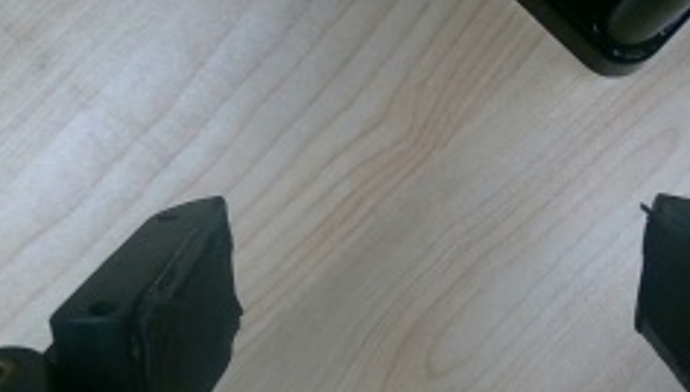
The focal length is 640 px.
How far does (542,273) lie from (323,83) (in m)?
0.087

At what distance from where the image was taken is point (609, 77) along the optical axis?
0.190 metres

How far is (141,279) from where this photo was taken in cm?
7.9

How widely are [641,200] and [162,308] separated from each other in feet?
0.513

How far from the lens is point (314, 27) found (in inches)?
7.74

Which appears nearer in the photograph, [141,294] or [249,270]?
[141,294]

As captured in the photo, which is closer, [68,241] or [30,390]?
[30,390]

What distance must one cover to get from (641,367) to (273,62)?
0.470ft

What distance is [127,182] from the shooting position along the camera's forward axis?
19.5cm

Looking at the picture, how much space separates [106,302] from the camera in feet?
0.243

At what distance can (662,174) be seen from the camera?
0.609 feet

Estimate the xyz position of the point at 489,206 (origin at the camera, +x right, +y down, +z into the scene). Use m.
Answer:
(0.043, 0.003, 0.188)

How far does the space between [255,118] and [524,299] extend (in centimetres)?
9.7

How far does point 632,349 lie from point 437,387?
60mm

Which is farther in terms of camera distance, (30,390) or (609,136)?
(609,136)

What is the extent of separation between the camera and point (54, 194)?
19.6 centimetres

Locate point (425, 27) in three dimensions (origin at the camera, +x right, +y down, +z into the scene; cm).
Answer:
(2.5, -5.0, 19.5)

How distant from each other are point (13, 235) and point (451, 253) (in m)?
0.130

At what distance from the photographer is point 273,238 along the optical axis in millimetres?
191

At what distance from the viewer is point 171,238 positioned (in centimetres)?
9.0

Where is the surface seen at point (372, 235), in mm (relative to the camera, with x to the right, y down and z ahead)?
(8, 12, 189)
